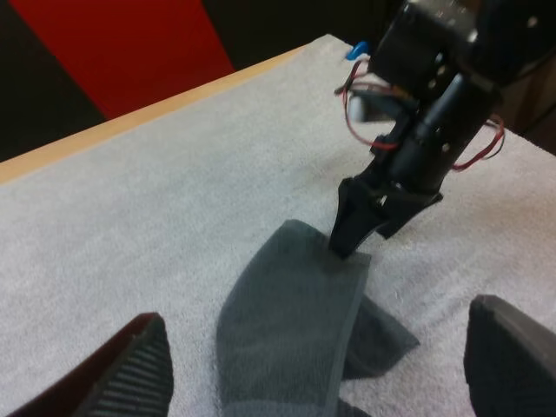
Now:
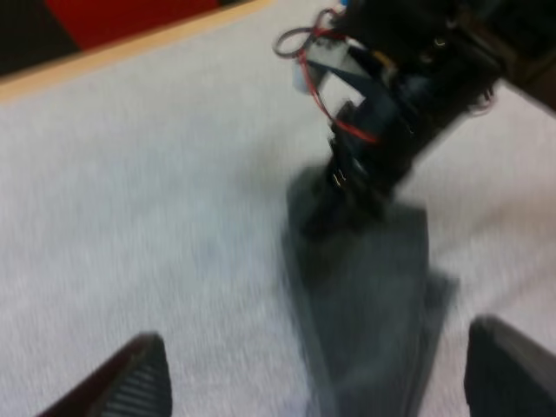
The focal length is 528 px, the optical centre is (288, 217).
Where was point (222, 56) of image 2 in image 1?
[235, 115]
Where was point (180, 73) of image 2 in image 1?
[195, 134]
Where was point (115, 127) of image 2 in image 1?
[135, 188]
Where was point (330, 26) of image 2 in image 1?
moved
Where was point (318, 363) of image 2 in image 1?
out of view
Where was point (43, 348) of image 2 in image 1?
out of view
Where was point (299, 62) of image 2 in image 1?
moved
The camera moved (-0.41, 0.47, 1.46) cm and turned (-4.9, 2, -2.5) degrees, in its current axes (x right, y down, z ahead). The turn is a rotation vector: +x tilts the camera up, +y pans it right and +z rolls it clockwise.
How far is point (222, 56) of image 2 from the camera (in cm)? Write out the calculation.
In image 1: (235, 115)
Lens distortion: small
Corrected for the turn = (235, 115) rotated by (4.9, -2, 2.5) degrees = (221, 64)
Parallax in y = 64 - 56 = 8 px, too small to triangulate
Depth ≈ 58.8 cm
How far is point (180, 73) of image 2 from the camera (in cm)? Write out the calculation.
In image 1: (195, 134)
Lens distortion: small
Corrected for the turn = (195, 134) rotated by (4.9, -2, 2.5) degrees = (179, 82)
Parallax in y = 82 - 73 = 9 px, too small to triangulate
Depth ≈ 56.7 cm
